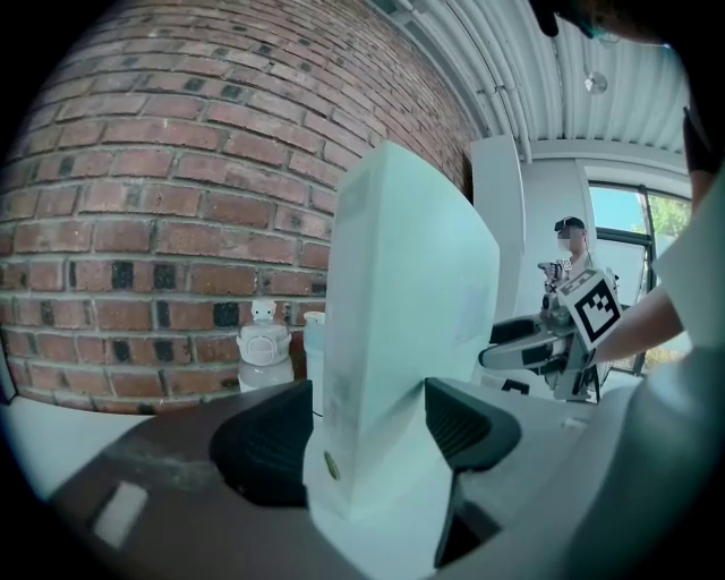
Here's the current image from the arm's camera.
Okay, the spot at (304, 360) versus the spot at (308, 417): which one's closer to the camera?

The spot at (308, 417) is nearer the lens.

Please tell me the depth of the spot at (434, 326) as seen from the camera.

It's roughly 94 millimetres from the lens.

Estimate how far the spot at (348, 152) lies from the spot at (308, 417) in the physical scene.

470 millimetres

